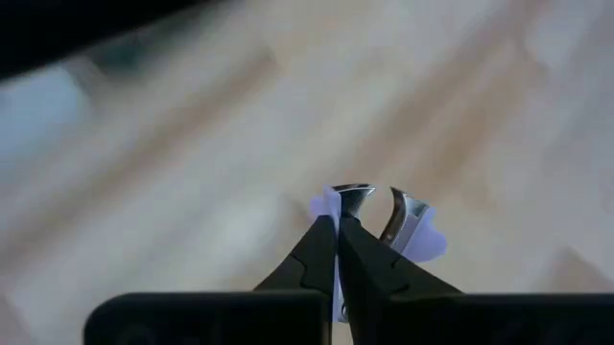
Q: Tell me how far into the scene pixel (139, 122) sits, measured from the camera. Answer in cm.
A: approximately 24.7 cm
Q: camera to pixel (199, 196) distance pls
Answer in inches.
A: approximately 8.9 in
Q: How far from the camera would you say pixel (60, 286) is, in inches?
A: approximately 8.0 in
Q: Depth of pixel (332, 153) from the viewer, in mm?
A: approximately 242 mm
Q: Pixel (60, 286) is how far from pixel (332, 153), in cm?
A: approximately 20.7 cm
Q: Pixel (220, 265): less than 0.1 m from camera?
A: no
